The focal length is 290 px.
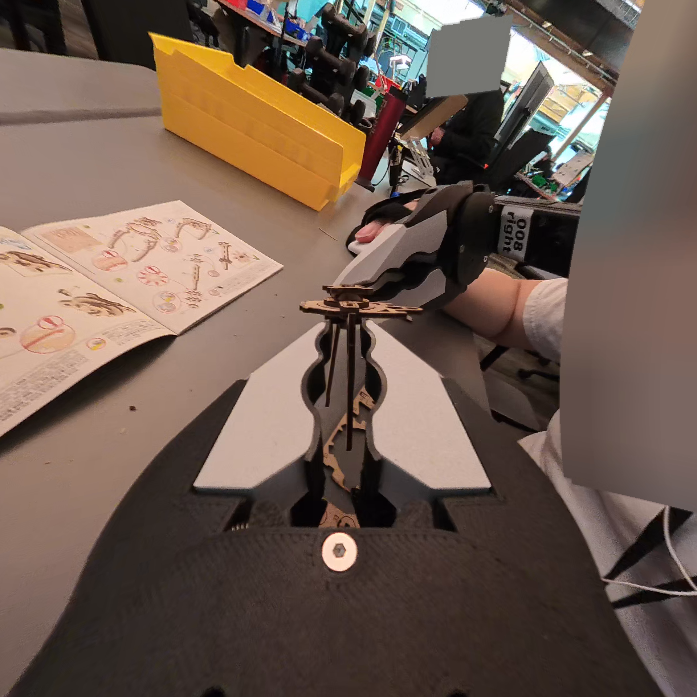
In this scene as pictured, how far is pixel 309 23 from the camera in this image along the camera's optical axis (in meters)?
4.044

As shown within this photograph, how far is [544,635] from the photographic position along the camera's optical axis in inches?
1.63

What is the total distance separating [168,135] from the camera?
0.442m

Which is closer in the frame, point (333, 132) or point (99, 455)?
point (99, 455)

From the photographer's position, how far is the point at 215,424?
0.260 ft

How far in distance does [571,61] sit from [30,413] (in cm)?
721.7

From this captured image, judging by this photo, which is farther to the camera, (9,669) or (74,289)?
(74,289)

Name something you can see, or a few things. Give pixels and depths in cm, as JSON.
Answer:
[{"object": "small wooden model assembly", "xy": [358, 306], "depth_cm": 15.0}, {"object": "yellow bin", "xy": [256, 120], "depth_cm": 41.0}, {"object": "open instruction booklet", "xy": [113, 286], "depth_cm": 22.1}]

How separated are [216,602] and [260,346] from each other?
8.32 inches

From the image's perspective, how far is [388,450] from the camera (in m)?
0.072

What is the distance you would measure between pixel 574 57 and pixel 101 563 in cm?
720.3

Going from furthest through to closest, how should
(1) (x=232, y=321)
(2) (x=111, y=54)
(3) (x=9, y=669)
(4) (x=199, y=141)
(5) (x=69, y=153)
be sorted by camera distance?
(2) (x=111, y=54), (4) (x=199, y=141), (5) (x=69, y=153), (1) (x=232, y=321), (3) (x=9, y=669)

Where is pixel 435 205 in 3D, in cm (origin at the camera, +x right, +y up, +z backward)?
(6.0, 9.8, -20.0)

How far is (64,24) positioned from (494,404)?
15.116 ft

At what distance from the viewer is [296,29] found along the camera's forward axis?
365.1 centimetres

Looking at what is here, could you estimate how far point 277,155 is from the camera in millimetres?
436

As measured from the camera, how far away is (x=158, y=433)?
170mm

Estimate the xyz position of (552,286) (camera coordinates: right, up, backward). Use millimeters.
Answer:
(263, 80, -377)
